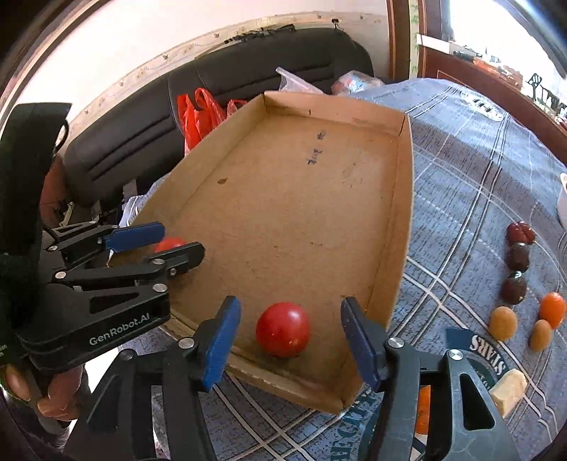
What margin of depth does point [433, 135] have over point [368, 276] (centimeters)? about 6.9 cm
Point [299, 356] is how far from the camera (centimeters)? about 12.6 cm
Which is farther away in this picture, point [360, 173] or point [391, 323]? point [360, 173]
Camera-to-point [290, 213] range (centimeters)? about 18.3 cm
